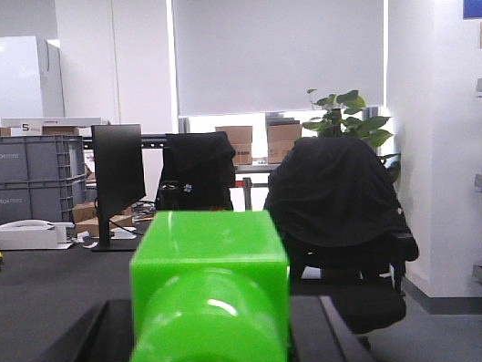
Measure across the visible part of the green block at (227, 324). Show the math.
Actual size ≈ 3.1 cm
Opposite edges: (133, 324), (289, 324)
Size in the image = 289 - 133 = 156 px
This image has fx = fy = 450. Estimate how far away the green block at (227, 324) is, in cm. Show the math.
Depth = focal length × actual size / size in the image = 450 × 3.1 / 156 = 8.9 cm
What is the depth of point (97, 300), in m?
1.09
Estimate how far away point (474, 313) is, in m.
2.57
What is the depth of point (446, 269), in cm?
256.5
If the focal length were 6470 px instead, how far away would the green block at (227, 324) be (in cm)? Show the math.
Depth = focal length × actual size / size in the image = 6470 × 3.1 / 156 = 128.6 cm
